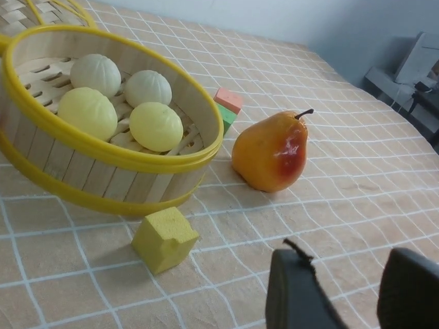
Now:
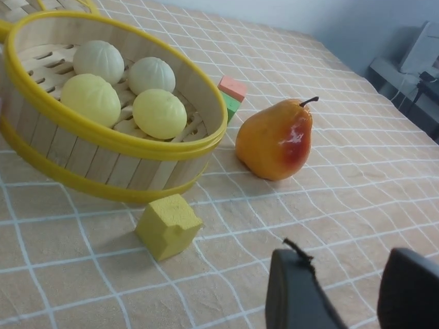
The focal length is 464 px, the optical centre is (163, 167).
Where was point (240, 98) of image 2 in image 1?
[236, 110]
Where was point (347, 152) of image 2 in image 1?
[342, 163]
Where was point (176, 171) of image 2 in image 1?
[172, 184]
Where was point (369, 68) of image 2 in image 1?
[364, 78]
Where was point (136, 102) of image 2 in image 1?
[133, 115]
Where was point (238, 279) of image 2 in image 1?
[234, 292]
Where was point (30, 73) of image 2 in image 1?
[27, 86]
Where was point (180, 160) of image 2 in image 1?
[177, 172]
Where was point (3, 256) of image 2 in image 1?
[0, 271]
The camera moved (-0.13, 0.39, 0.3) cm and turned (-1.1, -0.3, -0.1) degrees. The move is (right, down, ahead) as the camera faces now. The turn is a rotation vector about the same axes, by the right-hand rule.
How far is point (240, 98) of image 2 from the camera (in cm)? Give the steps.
In image 1: (236, 110)
Lens distortion: small
Corrected for the turn = (236, 110) rotated by (1.1, 0.3, 0.1) degrees = (239, 101)
Parallax in y = 101 - 98 = 3 px, too small to triangulate
Estimated depth: about 60.0 cm
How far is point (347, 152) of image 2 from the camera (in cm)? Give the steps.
In image 1: (342, 163)
Lens distortion: small
Corrected for the turn = (342, 163) rotated by (1.1, 0.3, 0.1) degrees = (345, 154)
Parallax in x = 345 - 347 = -2 px, too small to triangulate
Estimated depth: about 69.5 cm
